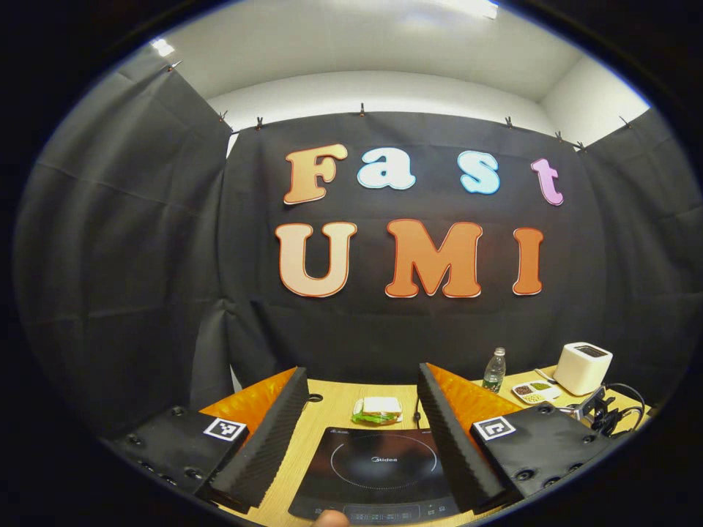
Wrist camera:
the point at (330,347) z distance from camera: 85.0cm
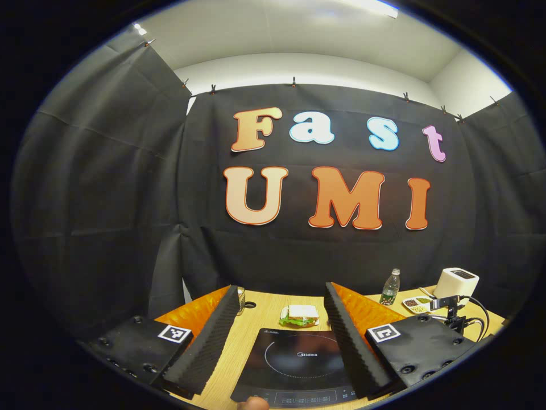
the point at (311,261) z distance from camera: 81.6cm
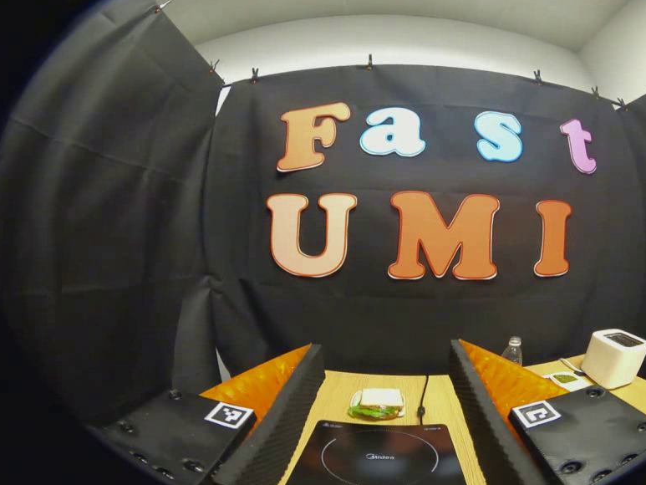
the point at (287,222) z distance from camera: 91.3cm
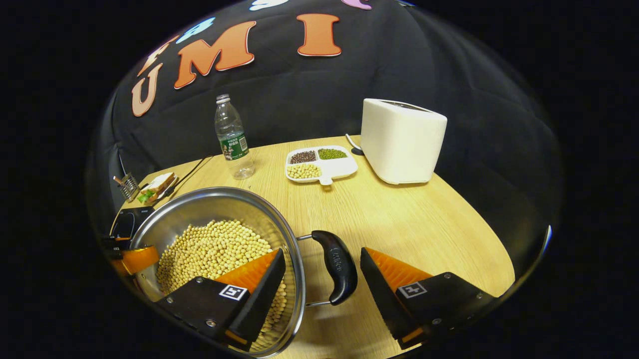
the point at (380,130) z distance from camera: 25.3cm
